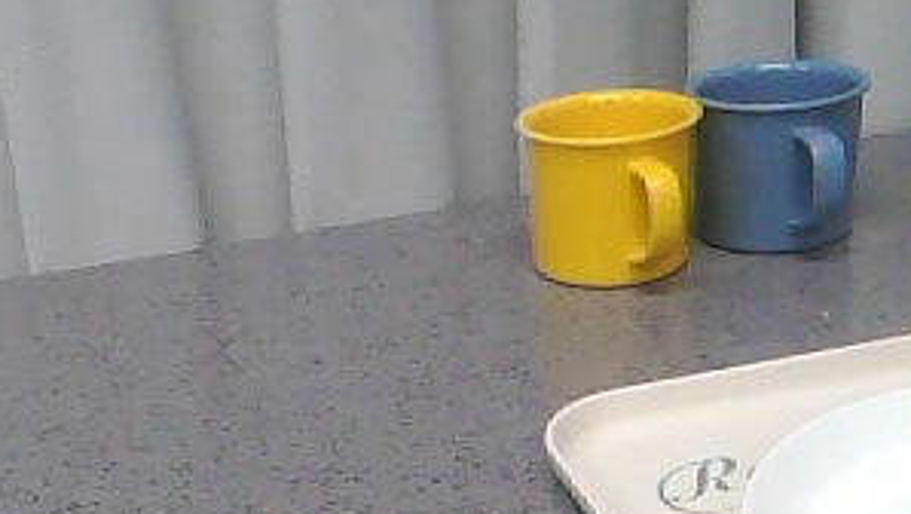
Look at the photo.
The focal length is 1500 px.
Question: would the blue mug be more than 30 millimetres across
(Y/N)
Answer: Y

